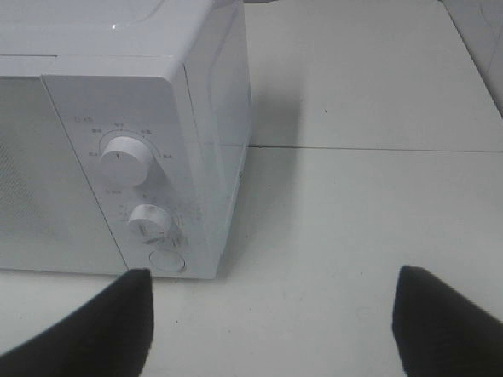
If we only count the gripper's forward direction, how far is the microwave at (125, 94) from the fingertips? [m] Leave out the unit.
0.205
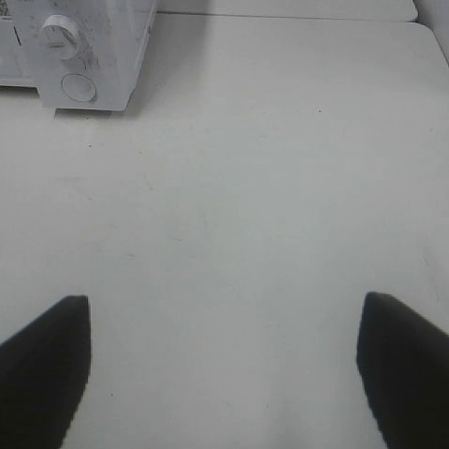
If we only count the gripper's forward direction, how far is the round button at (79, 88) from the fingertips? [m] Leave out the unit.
0.412
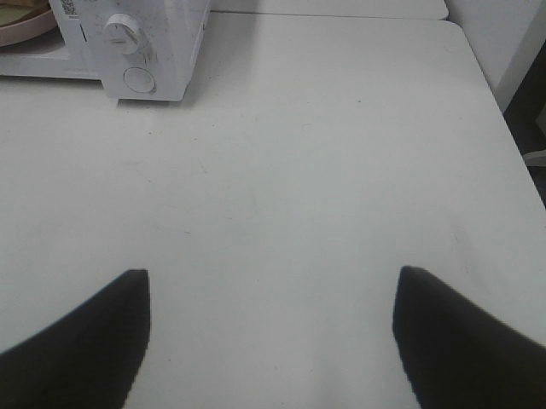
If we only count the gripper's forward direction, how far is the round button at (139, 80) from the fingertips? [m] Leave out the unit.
0.412
